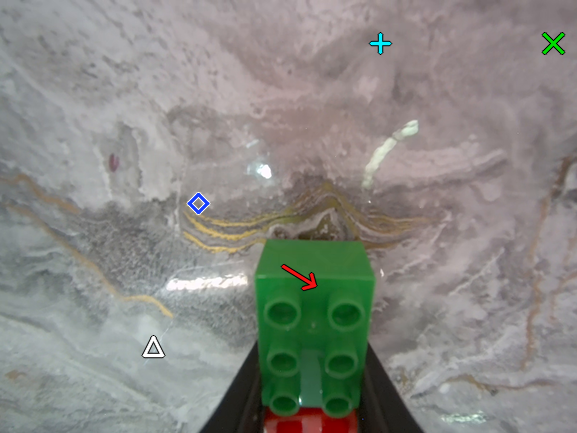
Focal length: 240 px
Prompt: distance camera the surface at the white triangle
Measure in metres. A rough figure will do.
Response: 0.10

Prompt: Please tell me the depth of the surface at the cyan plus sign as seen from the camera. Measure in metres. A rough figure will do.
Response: 0.06

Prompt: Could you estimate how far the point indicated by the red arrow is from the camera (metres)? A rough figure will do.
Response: 0.06

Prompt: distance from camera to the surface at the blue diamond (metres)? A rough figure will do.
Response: 0.08

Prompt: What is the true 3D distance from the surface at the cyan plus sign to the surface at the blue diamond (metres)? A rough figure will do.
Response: 0.07

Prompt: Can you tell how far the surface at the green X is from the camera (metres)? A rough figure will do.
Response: 0.06

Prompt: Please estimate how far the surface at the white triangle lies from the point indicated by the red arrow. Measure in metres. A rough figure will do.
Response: 0.08

